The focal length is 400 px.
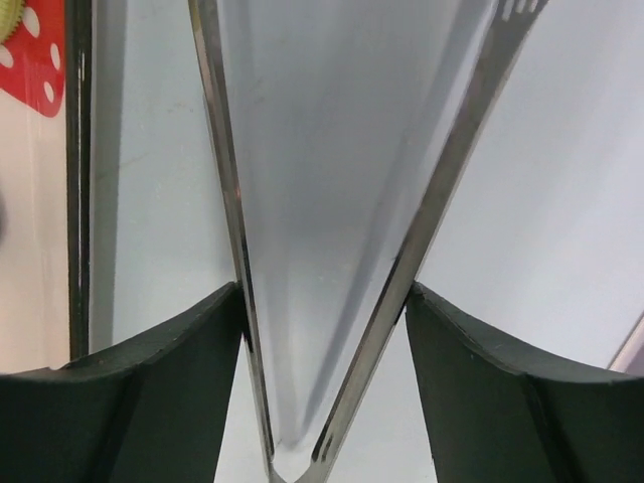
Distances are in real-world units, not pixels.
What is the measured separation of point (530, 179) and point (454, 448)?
0.107 meters

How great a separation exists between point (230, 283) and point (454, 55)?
10.9 cm

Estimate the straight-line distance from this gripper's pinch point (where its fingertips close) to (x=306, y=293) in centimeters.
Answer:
1.8

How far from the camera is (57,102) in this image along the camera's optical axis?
12.0cm

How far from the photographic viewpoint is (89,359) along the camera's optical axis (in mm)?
78

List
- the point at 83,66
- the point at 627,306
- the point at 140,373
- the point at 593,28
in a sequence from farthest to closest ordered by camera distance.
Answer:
the point at 627,306, the point at 593,28, the point at 83,66, the point at 140,373

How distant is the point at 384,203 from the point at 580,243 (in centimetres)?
9.0

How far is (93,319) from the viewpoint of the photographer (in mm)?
157

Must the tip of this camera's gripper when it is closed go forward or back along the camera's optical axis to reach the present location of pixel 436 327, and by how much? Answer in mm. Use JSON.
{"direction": "back", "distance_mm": 42}

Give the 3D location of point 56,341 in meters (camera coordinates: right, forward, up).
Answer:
(-0.110, 0.159, -0.040)

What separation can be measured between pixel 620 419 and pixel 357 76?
0.383ft

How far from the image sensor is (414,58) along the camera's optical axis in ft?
0.426

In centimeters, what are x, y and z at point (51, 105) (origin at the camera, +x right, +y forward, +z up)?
(-8.5, 12.1, 4.3)

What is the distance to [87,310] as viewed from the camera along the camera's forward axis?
143 millimetres

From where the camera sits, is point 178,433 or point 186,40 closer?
point 178,433

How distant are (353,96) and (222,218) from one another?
0.212 ft

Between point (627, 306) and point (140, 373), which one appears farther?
point (627, 306)

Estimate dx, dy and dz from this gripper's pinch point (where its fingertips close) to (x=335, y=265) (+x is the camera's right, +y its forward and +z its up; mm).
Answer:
(5, 12, 8)

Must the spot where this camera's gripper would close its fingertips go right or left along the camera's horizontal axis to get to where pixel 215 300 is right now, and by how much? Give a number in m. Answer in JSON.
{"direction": "left", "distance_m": 0.033}

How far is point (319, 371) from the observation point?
0.186 metres

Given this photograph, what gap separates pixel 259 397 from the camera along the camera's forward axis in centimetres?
19.0

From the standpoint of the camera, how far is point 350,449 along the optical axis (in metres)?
0.213

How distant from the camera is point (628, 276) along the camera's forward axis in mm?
179

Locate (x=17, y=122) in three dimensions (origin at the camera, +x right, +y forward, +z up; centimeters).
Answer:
(-9.8, 12.3, 3.9)

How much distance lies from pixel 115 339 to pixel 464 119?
16.5cm

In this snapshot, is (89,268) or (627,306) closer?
(89,268)

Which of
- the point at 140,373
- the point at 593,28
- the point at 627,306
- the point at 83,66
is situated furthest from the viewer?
the point at 627,306
